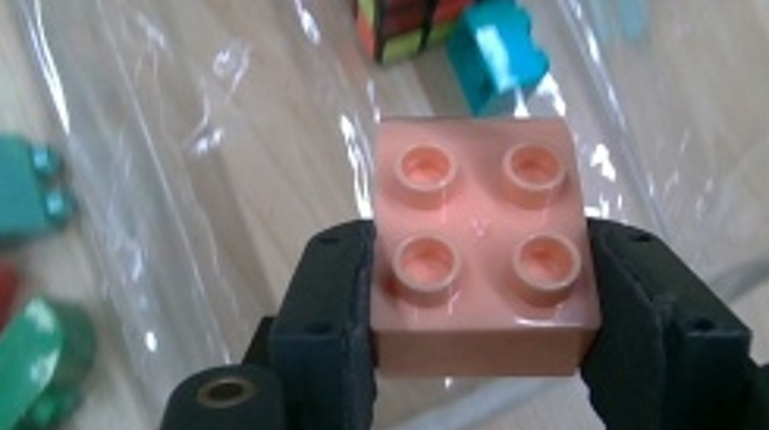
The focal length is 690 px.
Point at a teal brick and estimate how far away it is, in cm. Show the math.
Pixel: (497, 48)
Opposite edges: (473, 7), (516, 94)
Size in the image = sqrt((516 - 473)^2 + (94 - 7)^2) = 97 px
Real size ≈ 3.3 cm
Depth = focal length * real size / size in the image = 690 * 3.3 / 97 = 23.5 cm
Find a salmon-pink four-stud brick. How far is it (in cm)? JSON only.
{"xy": [478, 243], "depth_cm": 9.9}
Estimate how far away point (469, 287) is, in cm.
9.5
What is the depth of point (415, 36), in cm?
23.9
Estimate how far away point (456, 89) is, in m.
0.256
